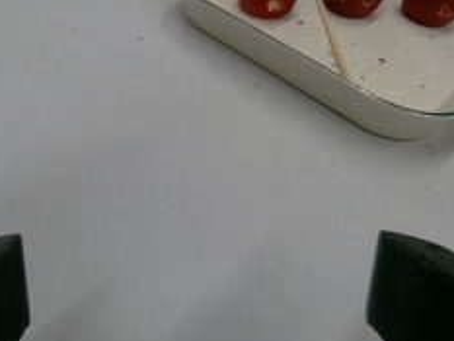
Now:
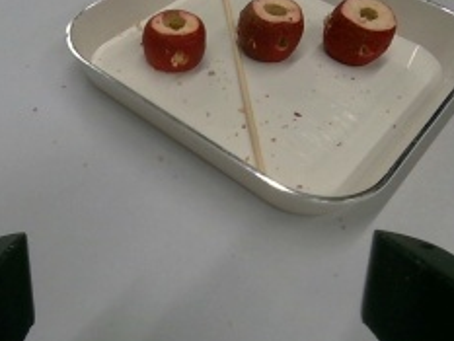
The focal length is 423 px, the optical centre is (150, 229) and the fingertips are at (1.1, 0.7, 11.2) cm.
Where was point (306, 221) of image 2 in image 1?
[397, 145]
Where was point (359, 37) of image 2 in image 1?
out of view
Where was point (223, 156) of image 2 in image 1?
[318, 71]
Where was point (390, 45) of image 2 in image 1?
out of view
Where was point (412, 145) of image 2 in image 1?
out of view
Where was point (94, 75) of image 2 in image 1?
[195, 5]
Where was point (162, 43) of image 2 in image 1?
out of view
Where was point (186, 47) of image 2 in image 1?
out of view
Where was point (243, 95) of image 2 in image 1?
[331, 41]
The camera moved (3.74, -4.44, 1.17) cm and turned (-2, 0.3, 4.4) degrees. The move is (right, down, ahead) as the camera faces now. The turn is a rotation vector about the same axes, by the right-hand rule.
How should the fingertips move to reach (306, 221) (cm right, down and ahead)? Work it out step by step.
Match in image 1: (397, 145)
Lens distortion: small
Corrected for the turn = (397, 145) rotated by (2, -0.3, -4.4) degrees = (388, 111)
Parallax in y = 111 - 221 = -110 px
Pixels from centre = 111 - 229 = -118 px
Depth = (focal length * move down - pixels from centre * move ahead) / parallax = (423 * (-4.44) - (-118) * 1.17) / (-110) = (-1878.12 - (-138.06)) / (-110) = -1740.06 / (-110) = 15.8 cm
Right of the camera = (x - centre x) * depth / focal length = (306 - 150) * 15.8 / 423 = 5.8 cm
Down from the camera = (y - centre y) * depth / focal length = (221 - 229) * 15.8 / 423 = -0.3 cm
From the fingertips = (right, down, depth) - fingertips = (5.8, -0.3, 15.8) - (1.1, 0.7, 11.2) = (4.7, -1.0, 4.6) cm
Would the fingertips close on that exact spot? no
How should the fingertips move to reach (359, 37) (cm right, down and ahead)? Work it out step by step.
Match in image 1: out of view, so can't triangulate
Depth by eye ≈ 18.8 cm
Right of the camera = (x - centre x) * depth / focal length = (359 - 150) * 18.8 / 423 = 9.3 cm
Down from the camera = (y - centre y) * depth / focal length = (37 - 229) * 18.8 / 423 = -8.5 cm
From the fingertips = (right, down, depth) - fingertips = (9.3, -8.5, 18.8) - (1.1, 0.7, 11.2) = (8.2, -9.2, 7.6) cm
Would the fingertips close on that exact spot? no
